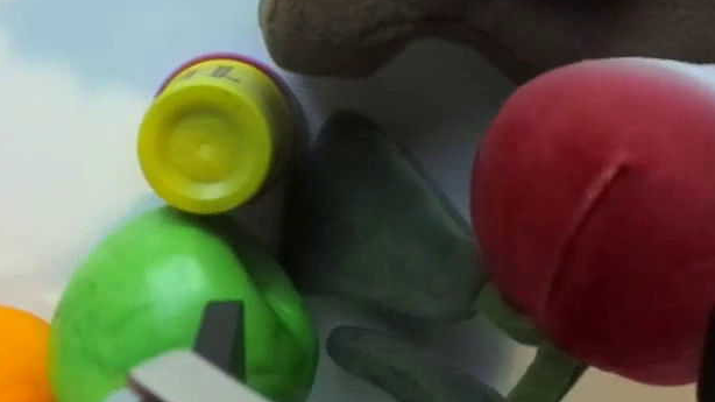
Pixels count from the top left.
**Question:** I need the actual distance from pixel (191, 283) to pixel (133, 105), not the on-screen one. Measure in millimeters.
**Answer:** It's about 88 millimeters.

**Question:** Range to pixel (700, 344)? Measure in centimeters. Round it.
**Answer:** 18 centimeters from the camera.

